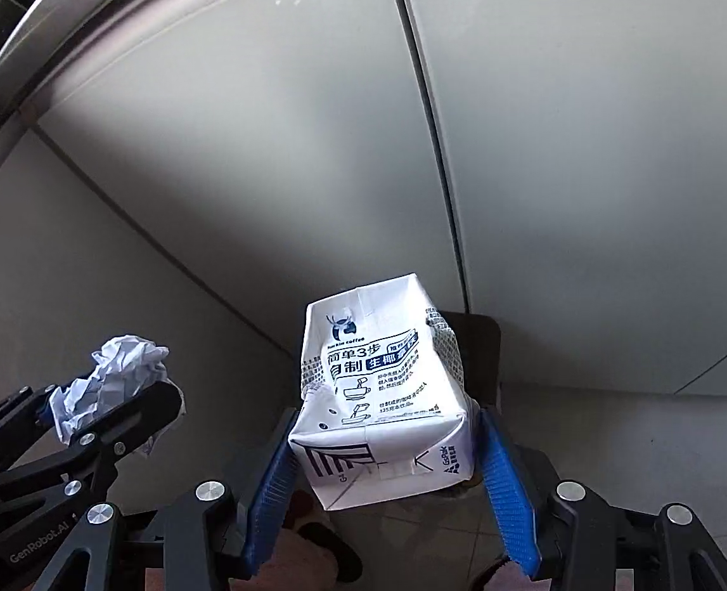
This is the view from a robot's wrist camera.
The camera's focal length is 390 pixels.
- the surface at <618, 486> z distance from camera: 0.534 meters
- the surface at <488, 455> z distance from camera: 0.098 meters
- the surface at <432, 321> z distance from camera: 0.126 meters
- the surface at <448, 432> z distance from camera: 0.096 meters
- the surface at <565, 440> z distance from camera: 0.610 meters
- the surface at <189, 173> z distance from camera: 0.312 meters
